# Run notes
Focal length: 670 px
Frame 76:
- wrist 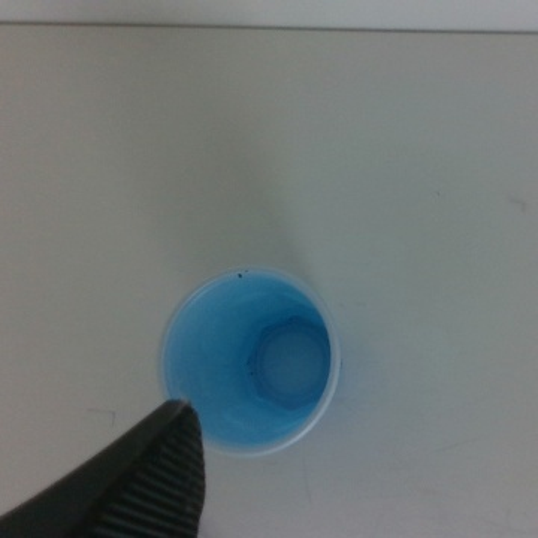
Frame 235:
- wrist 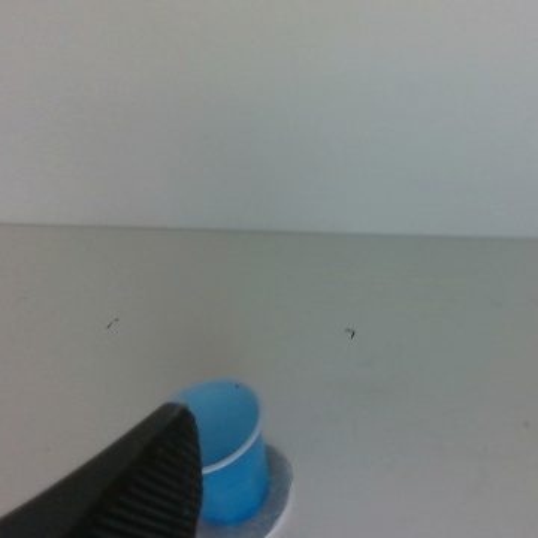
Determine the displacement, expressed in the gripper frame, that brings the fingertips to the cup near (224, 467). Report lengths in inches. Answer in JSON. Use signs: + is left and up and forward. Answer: {"left_in": 3.7, "up_in": -7.0, "forward_in": 9.1}
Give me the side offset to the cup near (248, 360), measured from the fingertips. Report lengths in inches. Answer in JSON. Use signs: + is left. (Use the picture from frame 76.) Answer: {"left_in": 2.7}
